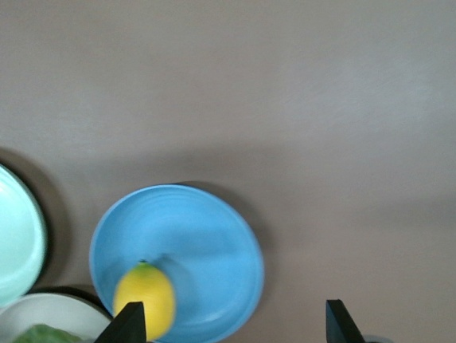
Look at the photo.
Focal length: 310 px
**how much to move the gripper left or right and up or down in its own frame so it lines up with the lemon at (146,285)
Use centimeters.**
The gripper should go 10.4 cm left and 5.5 cm down.

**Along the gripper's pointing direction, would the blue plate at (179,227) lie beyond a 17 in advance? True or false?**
false

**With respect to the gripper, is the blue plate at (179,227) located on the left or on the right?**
For the blue plate at (179,227), it's left.

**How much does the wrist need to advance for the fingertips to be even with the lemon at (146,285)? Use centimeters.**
About 15.3 cm, forward only.

